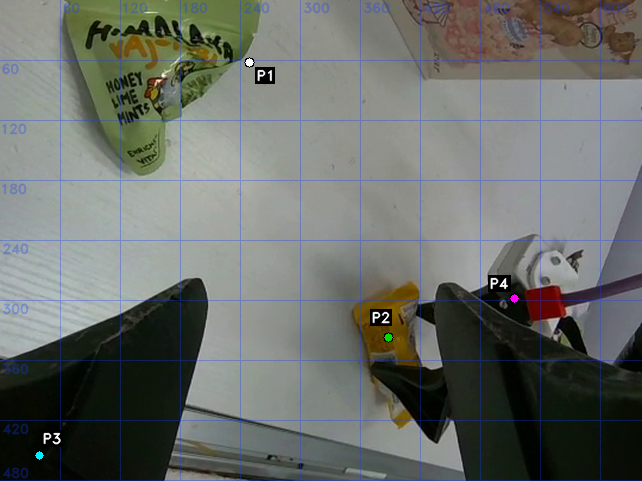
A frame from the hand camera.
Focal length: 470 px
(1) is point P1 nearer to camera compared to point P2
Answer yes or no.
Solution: Yes
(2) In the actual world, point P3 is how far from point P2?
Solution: Looks like 33.2 centimetres.
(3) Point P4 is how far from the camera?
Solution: I'd say 27.9 centimetres.
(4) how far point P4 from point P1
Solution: Roughly 21.4 centimetres in a straight line.
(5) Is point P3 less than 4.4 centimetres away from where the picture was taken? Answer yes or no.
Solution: No
